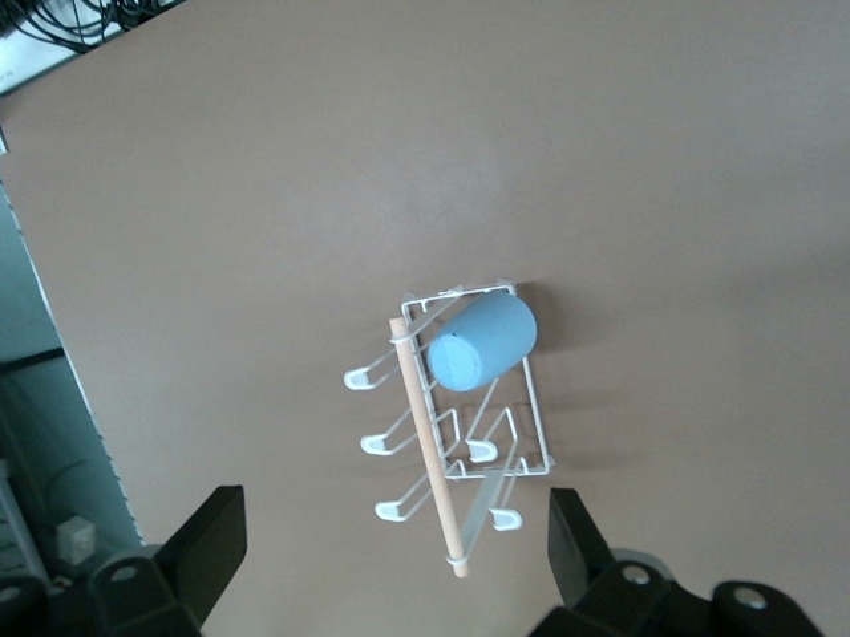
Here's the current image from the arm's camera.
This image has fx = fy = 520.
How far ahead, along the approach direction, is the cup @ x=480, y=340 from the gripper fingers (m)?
0.274
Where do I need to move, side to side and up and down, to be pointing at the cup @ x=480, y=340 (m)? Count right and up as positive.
[0.053, 0.025]
